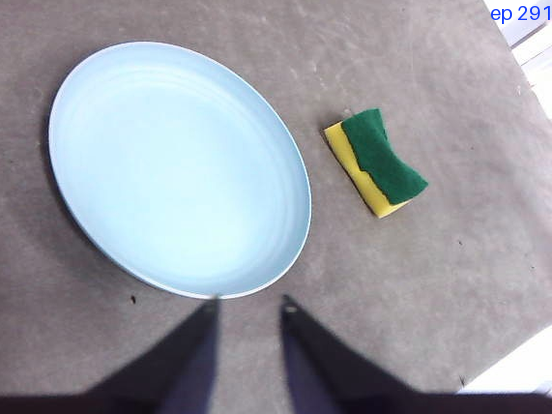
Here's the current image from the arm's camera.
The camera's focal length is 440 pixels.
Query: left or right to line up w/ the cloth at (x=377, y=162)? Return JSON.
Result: {"value": "right"}
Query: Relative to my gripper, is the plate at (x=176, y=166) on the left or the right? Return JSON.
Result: {"value": "left"}
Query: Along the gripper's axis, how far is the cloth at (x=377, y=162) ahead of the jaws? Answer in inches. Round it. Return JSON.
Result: {"value_in": 12}
